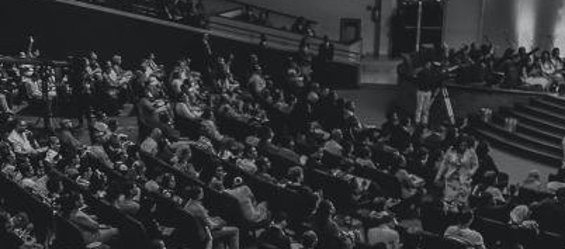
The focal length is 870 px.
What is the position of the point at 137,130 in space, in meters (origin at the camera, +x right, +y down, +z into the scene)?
(-2.69, 0.10, 15.88)

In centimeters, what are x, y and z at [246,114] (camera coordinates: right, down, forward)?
(-64, -18, 1551)

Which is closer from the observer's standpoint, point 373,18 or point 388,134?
point 388,134

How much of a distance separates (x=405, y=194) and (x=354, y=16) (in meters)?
12.1

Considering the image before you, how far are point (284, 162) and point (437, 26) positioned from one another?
469 inches

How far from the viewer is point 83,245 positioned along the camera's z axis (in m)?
8.64

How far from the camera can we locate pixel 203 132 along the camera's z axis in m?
13.6

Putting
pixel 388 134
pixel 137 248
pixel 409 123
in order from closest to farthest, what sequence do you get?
pixel 137 248 < pixel 388 134 < pixel 409 123

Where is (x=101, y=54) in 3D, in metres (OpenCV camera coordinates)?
(-4.53, -1.76, 21.52)

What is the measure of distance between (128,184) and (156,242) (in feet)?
6.48

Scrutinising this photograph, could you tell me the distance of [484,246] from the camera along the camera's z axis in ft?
31.0

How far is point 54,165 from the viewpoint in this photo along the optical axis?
1161 centimetres

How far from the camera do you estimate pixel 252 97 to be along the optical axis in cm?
1670

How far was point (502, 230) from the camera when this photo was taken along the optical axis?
9711 millimetres

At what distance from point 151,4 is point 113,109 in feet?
19.7

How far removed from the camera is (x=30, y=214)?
9522 mm

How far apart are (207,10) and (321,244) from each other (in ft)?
51.3

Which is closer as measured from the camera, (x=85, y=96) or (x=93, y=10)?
(x=85, y=96)

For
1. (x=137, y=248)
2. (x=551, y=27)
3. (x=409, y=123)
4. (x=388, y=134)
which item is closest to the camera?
(x=137, y=248)

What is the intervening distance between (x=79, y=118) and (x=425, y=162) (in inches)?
249

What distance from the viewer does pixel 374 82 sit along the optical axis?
22.4 meters

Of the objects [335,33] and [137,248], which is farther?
[335,33]

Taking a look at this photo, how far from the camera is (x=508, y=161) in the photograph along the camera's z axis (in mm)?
15744
